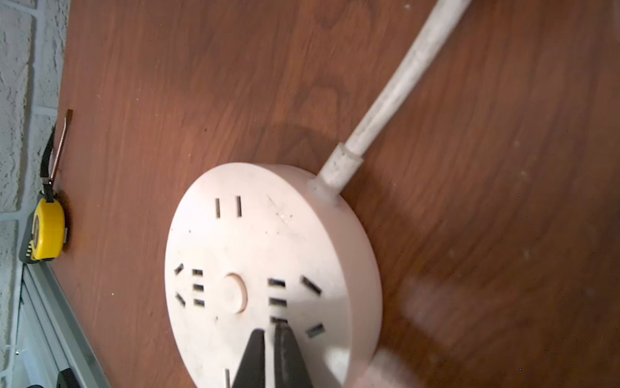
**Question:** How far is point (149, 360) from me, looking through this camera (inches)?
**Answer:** 8.4

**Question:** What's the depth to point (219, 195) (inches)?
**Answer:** 4.2

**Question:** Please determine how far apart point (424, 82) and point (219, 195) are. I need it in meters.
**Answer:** 0.079

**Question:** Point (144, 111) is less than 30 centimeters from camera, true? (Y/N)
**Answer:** Y.

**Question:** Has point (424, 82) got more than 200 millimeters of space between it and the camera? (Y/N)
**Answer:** N.

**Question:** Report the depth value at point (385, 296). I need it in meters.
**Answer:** 0.100

